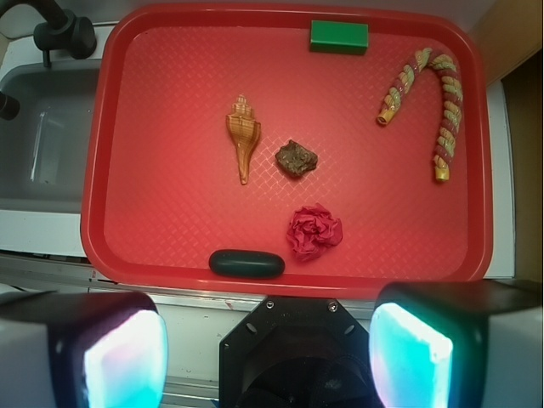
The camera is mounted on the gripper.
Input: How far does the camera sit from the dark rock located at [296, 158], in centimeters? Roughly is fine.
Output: 27 cm
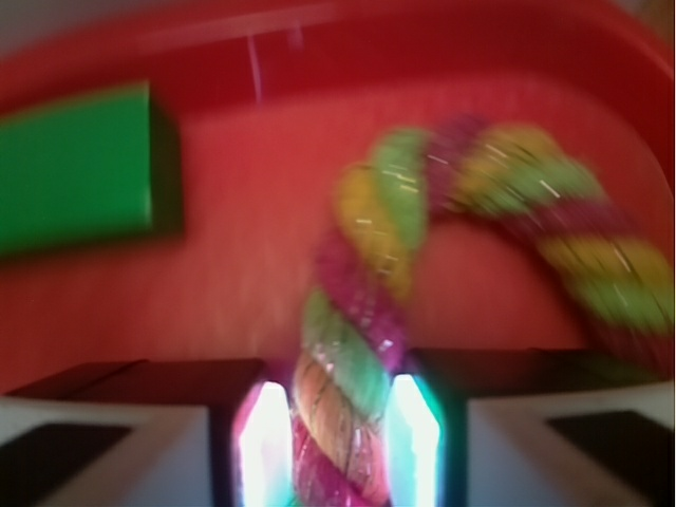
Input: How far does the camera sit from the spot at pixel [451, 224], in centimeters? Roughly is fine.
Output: 8 cm
